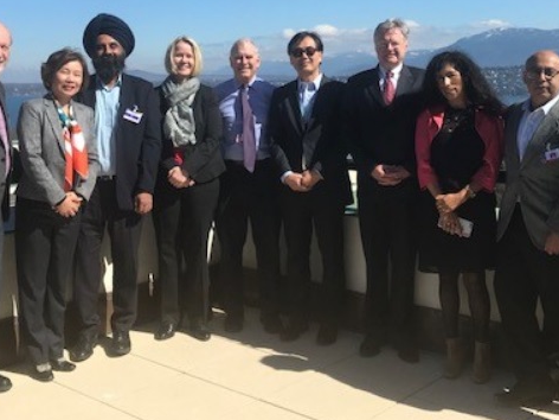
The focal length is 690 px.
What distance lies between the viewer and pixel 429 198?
368 centimetres

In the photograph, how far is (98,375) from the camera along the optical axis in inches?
146

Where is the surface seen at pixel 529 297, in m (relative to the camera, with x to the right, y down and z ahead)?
(1.22, 0.43, 3.45)

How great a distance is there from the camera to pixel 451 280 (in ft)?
12.1

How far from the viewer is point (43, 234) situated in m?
3.57

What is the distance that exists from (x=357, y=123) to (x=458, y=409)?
162cm

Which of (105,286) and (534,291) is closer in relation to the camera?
(534,291)

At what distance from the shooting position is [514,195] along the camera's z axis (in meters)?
3.33

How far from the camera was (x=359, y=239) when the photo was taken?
434cm

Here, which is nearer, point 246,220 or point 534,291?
point 534,291

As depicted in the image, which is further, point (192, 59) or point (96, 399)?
point (192, 59)

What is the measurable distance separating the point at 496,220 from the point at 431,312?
762mm

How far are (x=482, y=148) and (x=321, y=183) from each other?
3.08 feet

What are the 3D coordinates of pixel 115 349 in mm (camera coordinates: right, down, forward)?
(-962, 816, 4005)

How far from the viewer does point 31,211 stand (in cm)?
352

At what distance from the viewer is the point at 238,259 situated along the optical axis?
442 centimetres

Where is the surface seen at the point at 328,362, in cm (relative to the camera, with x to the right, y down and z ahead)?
(28, 87, 397)

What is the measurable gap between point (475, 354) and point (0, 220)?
255 cm

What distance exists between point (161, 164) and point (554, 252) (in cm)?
216

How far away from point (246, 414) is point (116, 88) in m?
1.92

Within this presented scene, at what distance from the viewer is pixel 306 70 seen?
401cm
